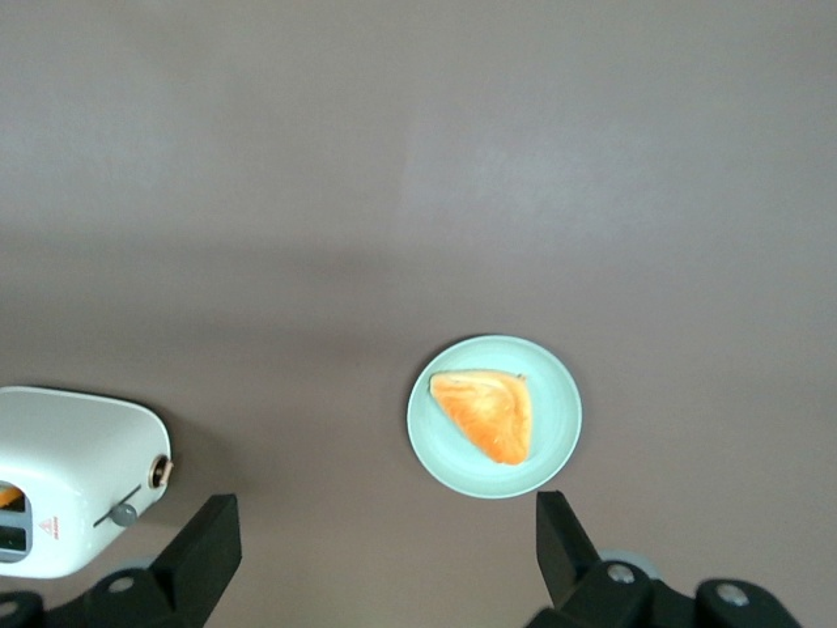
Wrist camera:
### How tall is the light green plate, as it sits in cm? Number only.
1.7

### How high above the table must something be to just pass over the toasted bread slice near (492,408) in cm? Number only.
4.0

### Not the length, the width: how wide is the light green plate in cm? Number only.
20.1

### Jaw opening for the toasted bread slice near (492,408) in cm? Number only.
9.4

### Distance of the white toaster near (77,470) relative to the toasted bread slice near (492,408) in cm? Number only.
41.7

